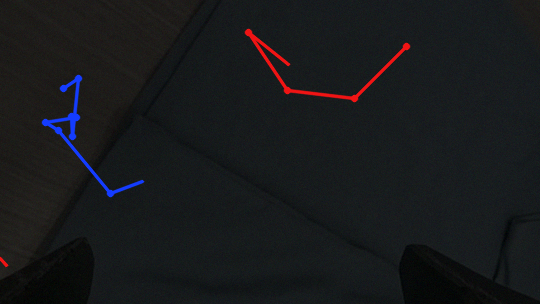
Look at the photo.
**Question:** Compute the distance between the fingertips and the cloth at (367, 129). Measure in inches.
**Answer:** 9.5 in.

